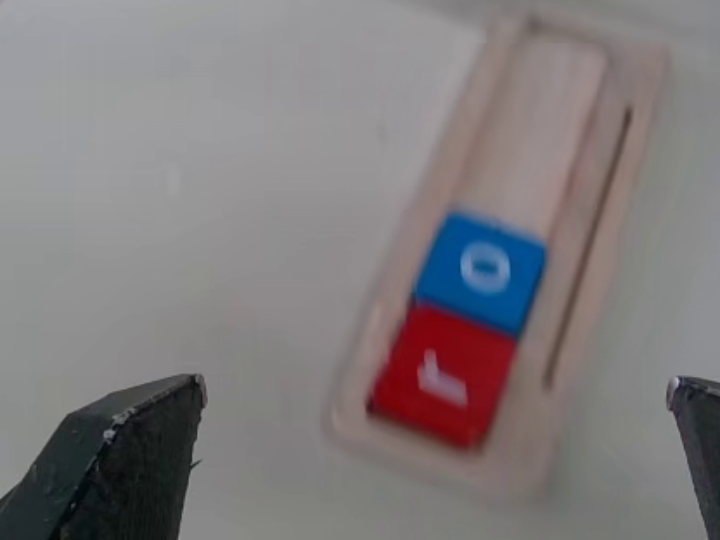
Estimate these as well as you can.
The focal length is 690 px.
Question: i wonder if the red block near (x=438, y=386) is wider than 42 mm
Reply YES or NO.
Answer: NO

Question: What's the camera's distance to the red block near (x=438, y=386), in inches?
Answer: 7

